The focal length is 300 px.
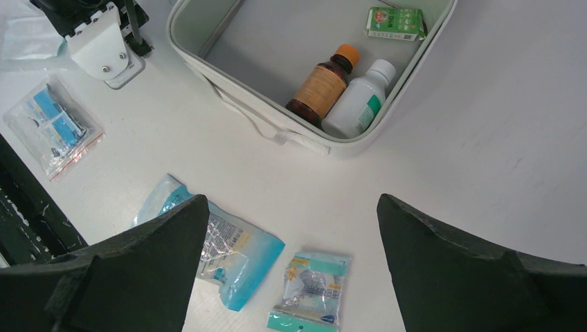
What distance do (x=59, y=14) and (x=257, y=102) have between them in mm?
213

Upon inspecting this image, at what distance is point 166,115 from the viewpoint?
388 mm

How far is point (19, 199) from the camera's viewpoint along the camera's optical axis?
38.7 cm

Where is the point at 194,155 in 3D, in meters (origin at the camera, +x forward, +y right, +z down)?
(0.376, -0.129, -0.014)

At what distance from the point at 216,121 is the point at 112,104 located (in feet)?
0.49

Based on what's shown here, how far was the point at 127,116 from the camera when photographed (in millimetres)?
392

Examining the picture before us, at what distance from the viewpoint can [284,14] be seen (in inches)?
15.41

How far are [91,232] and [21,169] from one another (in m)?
0.14

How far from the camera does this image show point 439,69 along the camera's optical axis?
369mm

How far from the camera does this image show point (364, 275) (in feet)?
1.10

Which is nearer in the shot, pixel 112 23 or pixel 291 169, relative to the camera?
pixel 112 23

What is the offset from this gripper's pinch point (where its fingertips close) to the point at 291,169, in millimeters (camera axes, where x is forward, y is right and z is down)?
(213, -4, -14)

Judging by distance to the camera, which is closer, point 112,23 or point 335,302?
point 112,23

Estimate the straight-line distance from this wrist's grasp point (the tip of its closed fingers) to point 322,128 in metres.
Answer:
0.20

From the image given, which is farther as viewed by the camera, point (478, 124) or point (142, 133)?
point (142, 133)

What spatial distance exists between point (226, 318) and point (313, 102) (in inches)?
10.36

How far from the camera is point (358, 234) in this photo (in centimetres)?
34.3

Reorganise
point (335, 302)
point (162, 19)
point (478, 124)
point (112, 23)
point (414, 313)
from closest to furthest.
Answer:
point (414, 313), point (112, 23), point (335, 302), point (478, 124), point (162, 19)

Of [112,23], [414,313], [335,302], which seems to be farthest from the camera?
[335,302]

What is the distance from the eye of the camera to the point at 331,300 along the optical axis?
1.062 feet

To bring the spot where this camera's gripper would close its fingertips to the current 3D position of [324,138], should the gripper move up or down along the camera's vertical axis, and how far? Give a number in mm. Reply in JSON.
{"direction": "up", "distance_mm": 43}

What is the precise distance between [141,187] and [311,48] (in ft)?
0.92

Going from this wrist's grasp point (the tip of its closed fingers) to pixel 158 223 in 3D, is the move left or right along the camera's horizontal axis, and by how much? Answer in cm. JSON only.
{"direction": "left", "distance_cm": 4.5}

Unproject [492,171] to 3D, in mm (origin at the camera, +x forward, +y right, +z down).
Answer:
(343, 228, 7)

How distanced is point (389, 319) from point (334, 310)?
2.43 inches

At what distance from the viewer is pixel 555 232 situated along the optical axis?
0.33 metres

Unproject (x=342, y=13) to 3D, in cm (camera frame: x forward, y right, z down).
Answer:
(38.5, 6.1, -19.9)
